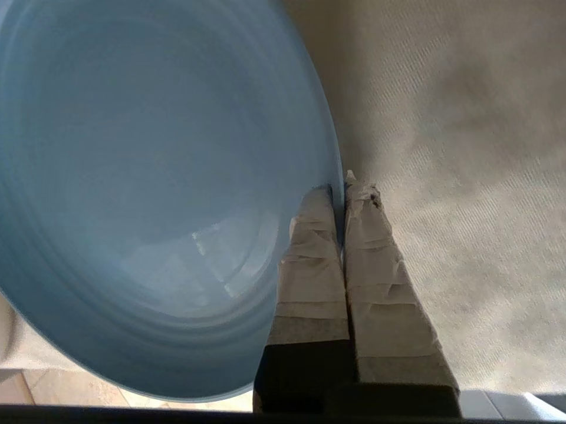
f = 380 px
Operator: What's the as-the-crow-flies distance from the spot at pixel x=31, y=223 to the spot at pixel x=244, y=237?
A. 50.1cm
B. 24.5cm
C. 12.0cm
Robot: C.
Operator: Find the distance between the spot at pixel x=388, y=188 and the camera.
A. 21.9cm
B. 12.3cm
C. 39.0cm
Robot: B.
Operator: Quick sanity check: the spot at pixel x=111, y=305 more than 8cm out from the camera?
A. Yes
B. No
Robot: A.
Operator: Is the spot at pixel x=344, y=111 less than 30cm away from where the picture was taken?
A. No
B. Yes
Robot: B.
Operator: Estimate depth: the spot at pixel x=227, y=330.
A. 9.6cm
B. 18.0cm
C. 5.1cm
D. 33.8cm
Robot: B.
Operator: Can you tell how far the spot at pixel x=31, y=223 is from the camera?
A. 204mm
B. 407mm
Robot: A.
